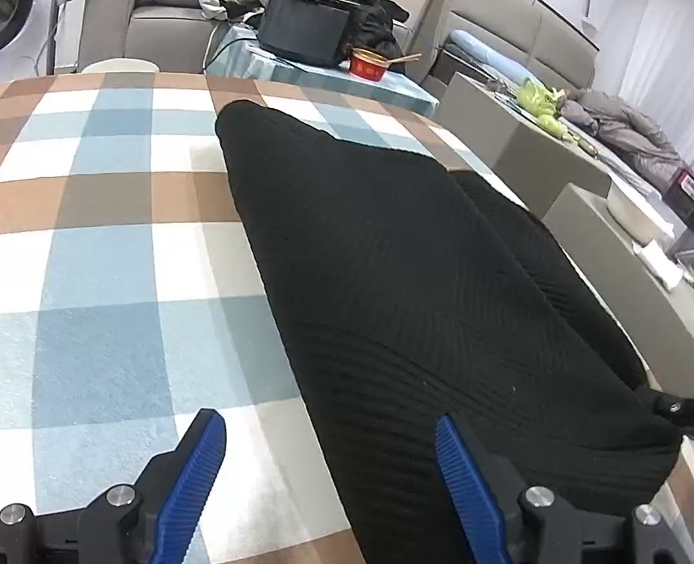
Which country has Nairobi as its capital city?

Nairobi is the capital city of Kenya.

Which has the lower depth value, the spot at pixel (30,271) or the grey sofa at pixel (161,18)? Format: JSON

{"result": "spot at pixel (30,271)"}

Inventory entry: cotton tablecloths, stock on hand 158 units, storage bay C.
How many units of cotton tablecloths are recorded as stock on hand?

The stock on hand is recorded as 158 units.

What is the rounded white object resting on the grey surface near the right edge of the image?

Bowl

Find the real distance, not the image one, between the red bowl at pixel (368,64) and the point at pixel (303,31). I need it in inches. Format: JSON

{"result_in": 9.2}

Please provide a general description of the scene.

A piece of black ribbed fabric lies on a surface covered with a blue, brown and white checked cloth, with parts of a robotic gripper in the foreground. Behind it is a cluttered indoor space with grey upholstered furniture, a small table bearing a black appliance, and various household items along the right side.

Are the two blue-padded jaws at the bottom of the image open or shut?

Open

